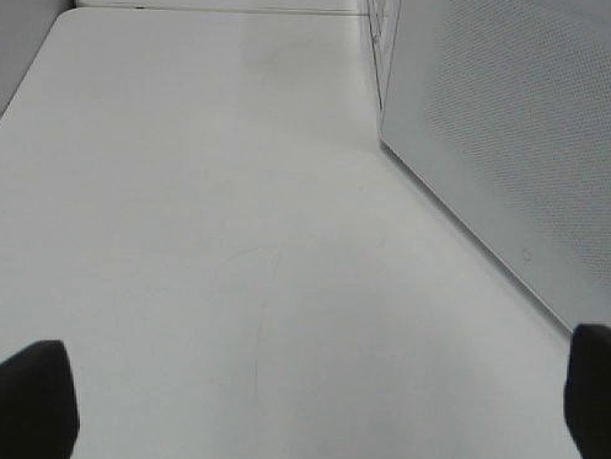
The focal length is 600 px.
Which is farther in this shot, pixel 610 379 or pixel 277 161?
pixel 277 161

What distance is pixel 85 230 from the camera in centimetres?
46.9

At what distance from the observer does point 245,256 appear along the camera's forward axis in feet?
1.50

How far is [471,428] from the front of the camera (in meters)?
0.37

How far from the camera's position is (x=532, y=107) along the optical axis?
0.36 meters

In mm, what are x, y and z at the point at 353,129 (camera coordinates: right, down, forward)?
(44, -92, 558)

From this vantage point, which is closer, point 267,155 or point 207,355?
point 207,355

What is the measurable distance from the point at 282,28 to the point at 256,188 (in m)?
0.25

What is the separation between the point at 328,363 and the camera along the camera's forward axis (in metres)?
0.40

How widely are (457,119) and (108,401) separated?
0.977 ft

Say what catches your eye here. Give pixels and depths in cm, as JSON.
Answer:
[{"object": "bare table", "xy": [231, 188], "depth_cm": 50.4}]

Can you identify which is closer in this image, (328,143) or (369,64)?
(328,143)

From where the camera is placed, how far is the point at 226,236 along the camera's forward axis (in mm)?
469

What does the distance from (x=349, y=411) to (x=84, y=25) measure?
51.4 cm

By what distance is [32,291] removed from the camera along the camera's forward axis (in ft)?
1.41

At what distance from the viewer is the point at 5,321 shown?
0.41 m

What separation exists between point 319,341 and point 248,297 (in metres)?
0.06

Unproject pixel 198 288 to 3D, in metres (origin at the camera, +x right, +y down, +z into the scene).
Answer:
(-0.076, 0.042, 0.436)
